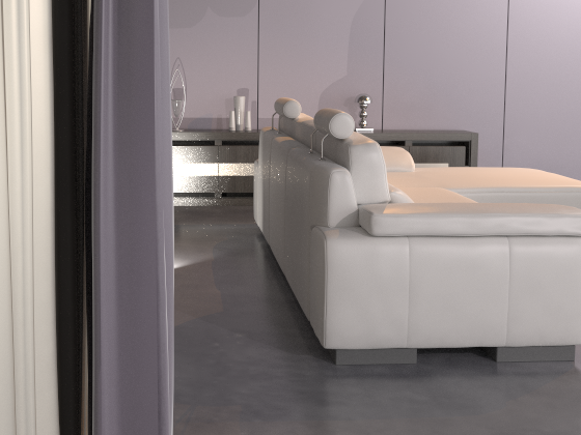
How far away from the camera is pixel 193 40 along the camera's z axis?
707cm

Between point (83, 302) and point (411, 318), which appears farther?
point (411, 318)

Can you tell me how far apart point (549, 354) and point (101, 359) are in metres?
2.18

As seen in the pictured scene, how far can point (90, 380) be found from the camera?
2.00 m

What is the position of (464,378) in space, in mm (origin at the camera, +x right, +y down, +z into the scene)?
(572, 531, 3089)

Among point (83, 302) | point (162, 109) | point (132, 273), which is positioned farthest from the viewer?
point (83, 302)

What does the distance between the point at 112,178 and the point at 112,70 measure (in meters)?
0.17

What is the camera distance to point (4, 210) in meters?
1.11

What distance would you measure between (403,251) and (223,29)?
434 centimetres

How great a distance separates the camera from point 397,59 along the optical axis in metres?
7.28

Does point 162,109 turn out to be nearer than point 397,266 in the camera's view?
Yes

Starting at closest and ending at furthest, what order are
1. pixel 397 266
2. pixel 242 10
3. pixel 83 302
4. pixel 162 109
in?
pixel 162 109 < pixel 83 302 < pixel 397 266 < pixel 242 10

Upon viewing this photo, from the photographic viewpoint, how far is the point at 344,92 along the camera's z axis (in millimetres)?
7272

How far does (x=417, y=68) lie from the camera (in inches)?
288

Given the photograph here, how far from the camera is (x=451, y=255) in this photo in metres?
3.15

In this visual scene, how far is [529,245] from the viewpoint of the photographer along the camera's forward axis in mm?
3188

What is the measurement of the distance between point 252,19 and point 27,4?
6.04 m

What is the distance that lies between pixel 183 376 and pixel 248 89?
440 centimetres

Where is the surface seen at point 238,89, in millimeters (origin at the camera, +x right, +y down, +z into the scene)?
(-412, -1007, 7168)

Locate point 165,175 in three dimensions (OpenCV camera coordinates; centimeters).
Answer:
(-23, -8, 166)

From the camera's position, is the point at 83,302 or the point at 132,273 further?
the point at 83,302

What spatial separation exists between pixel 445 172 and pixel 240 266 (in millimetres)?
1515

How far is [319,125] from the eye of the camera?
3.64 m
